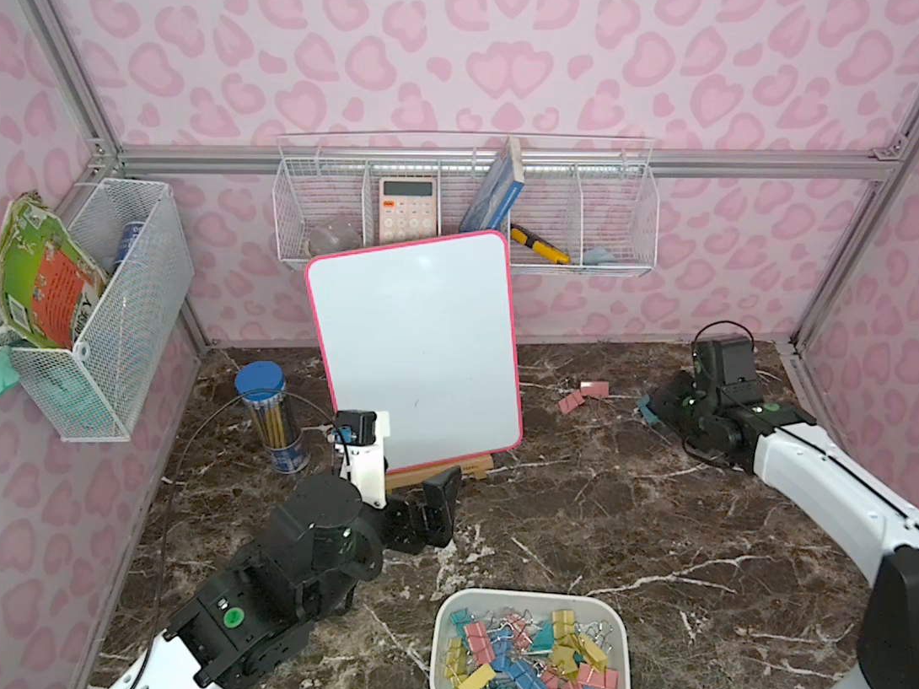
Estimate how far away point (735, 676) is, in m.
0.836
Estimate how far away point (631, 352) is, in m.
1.220
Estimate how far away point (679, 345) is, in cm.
122.3
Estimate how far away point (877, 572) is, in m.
0.490
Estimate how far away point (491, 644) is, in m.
0.812
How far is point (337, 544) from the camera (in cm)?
48.9
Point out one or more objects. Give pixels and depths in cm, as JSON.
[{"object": "yellow binder clip left pile", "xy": [467, 680], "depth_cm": 77.7}, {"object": "blue lid pencil tube", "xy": [260, 384], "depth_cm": 90.6}]
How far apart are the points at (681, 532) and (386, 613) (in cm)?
46.2
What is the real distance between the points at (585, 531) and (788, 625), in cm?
30.3
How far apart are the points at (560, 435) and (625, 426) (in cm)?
11.7
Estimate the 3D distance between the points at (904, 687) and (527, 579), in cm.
52.2
